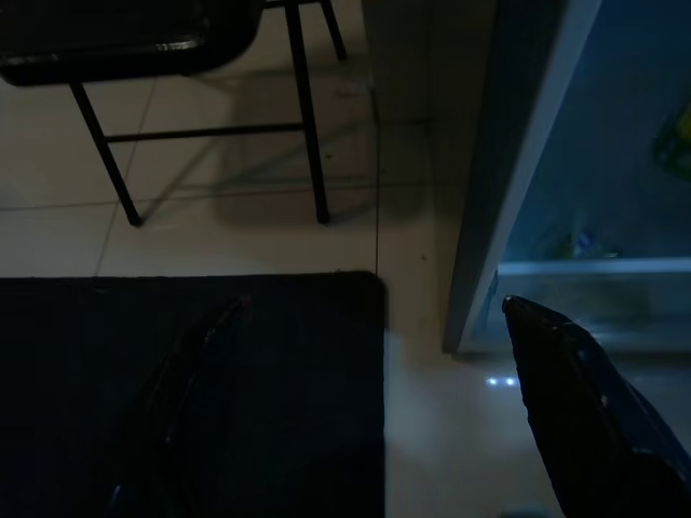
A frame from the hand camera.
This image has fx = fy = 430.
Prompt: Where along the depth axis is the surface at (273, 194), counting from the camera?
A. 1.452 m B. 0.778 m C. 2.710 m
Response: B

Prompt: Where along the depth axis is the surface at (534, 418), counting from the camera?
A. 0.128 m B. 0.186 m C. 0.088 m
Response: C

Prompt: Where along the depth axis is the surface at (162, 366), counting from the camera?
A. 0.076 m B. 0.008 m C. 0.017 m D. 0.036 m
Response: A

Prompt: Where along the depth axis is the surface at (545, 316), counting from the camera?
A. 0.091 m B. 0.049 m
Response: A

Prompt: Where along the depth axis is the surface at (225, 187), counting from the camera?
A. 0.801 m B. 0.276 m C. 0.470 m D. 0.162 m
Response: A

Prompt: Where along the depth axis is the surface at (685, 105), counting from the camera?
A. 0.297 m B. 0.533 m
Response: A

